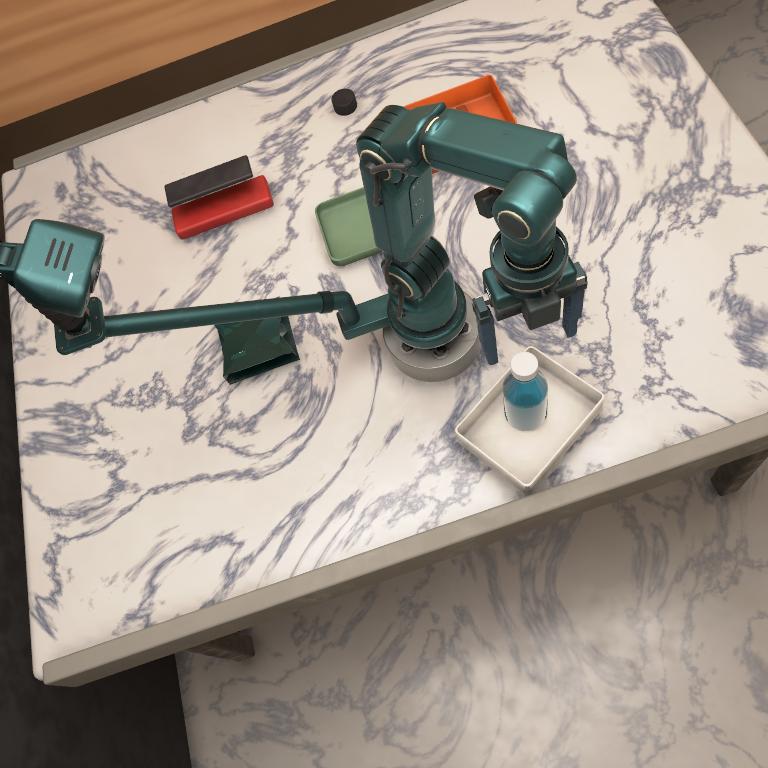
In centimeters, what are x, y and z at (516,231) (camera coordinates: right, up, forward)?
(10.8, 12.4, 59.4)

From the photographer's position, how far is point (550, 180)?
0.586 m

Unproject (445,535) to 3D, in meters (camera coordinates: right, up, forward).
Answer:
(0.082, -0.202, 0.973)

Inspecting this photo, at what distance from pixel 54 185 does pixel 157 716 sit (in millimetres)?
1131

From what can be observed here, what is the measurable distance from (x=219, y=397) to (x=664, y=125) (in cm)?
85.8

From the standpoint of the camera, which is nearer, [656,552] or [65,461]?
[65,461]

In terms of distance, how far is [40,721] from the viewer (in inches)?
47.39

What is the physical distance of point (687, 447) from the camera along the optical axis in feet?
3.155

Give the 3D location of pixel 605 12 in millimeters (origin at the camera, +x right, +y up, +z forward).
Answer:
(408, 684, 1344)

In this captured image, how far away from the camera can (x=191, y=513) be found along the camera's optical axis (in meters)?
1.081

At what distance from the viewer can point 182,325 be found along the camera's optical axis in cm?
91.0

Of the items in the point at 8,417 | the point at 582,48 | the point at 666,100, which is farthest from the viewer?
the point at 8,417

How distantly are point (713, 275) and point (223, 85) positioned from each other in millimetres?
983

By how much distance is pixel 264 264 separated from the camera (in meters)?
1.248

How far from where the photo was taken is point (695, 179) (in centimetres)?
115.9

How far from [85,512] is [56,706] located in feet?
1.320

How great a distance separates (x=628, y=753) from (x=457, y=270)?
108.6cm

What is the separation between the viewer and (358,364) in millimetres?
1133

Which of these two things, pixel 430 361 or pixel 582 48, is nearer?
pixel 430 361

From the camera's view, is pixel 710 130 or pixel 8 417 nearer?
pixel 710 130

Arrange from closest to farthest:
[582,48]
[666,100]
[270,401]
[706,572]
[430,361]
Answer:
1. [430,361]
2. [270,401]
3. [666,100]
4. [582,48]
5. [706,572]

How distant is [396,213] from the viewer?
30.76 inches

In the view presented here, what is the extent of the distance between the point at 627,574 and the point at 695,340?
799mm
